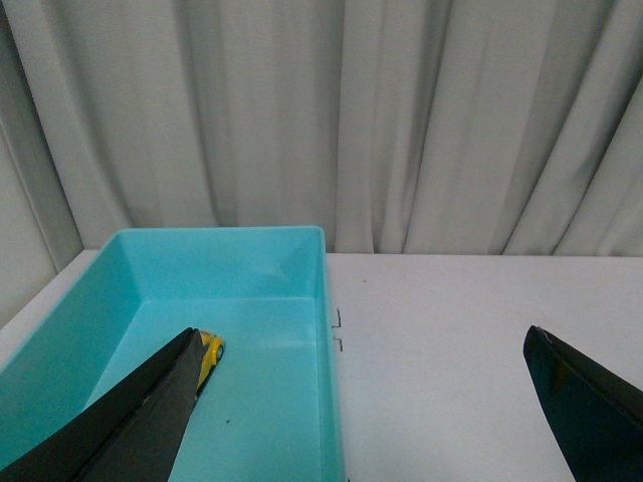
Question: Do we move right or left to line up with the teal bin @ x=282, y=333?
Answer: left

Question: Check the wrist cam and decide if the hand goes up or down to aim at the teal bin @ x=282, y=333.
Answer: down

